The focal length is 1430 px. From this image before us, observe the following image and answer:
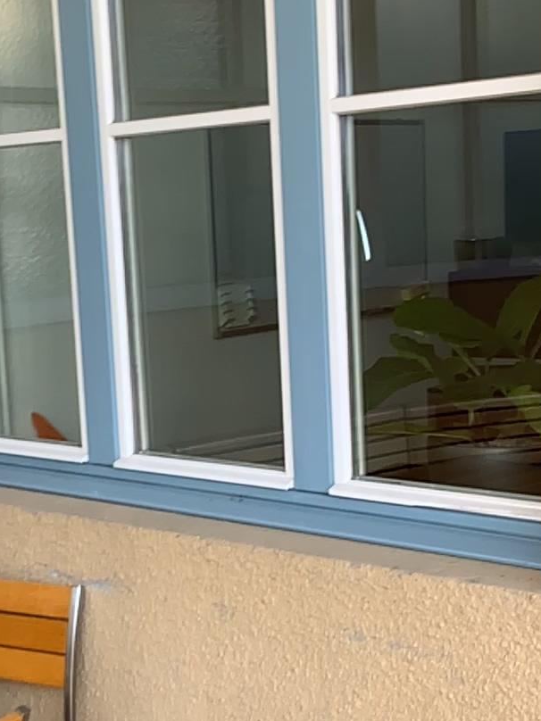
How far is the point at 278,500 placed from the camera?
9.25 ft

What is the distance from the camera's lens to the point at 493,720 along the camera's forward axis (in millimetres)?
2432

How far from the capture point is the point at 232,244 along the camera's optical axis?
15.1 feet

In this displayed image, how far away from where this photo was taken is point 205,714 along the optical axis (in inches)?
114

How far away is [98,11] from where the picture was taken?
3090 mm

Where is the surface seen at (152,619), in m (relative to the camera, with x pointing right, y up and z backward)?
(-0.25, -0.54, -2.96)

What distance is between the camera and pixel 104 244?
309 centimetres

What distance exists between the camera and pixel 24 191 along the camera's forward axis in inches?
158

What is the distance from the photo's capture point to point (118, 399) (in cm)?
321

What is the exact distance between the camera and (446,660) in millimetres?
2482

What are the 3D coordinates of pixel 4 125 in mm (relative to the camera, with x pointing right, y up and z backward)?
(-740, 655, -3965)
